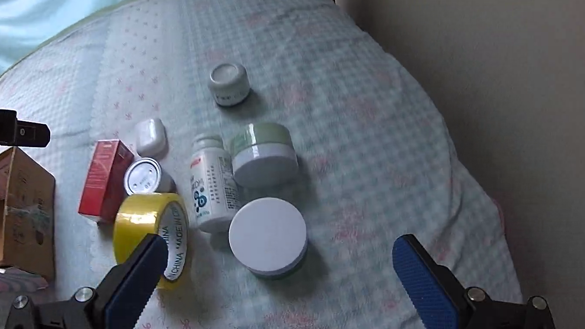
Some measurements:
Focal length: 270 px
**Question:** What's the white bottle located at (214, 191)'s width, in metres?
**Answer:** I'd estimate 0.046 m.

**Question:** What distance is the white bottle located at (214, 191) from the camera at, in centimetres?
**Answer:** It's roughly 25.9 cm from the lens.

